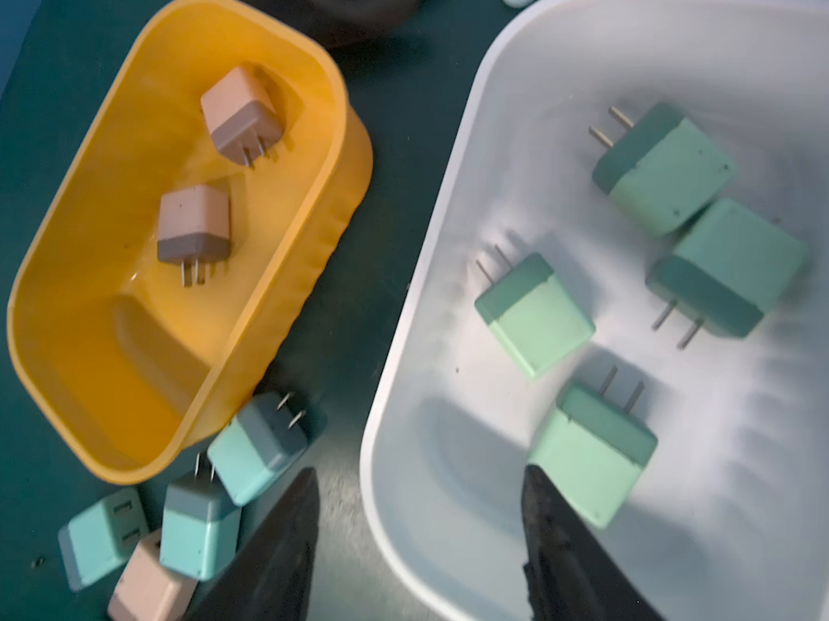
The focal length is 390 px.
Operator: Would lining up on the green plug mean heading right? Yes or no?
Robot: Yes.
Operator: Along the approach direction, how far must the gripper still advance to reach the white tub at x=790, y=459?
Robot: Roughly 5 cm ahead of the tips.
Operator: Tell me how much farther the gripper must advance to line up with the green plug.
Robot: The green plug is 6 cm ahead.
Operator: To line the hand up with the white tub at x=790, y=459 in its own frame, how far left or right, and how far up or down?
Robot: You'd move 14 cm to the right and 4 cm down.
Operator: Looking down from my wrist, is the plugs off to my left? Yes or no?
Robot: No.
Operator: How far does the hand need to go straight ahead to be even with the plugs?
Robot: The plugs are 10 cm ahead.
